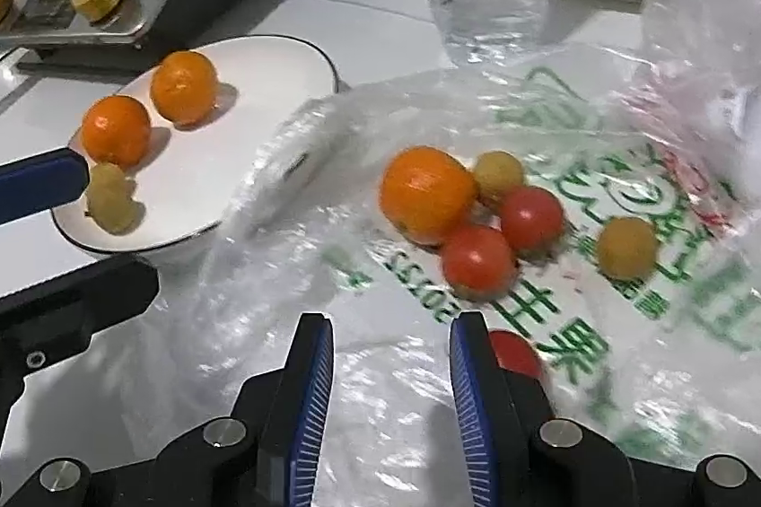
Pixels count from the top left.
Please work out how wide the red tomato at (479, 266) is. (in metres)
0.027 m.

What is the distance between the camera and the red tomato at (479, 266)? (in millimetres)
202 mm.

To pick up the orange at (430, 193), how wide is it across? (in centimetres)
3.7 cm.

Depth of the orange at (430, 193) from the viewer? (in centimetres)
21.5 cm.

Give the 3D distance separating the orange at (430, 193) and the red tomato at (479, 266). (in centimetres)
3.5 cm.

